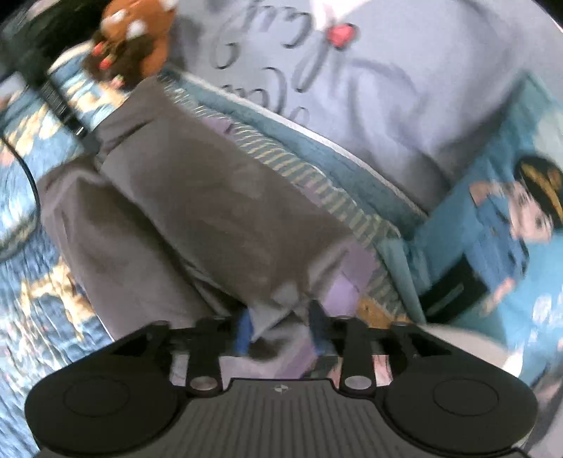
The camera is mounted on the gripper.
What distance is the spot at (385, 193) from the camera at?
~14 inches

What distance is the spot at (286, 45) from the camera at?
~13 inches

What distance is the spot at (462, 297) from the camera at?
~9 inches

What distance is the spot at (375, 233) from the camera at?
~13 inches

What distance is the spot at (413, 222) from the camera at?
~14 inches

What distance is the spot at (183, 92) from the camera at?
~17 inches

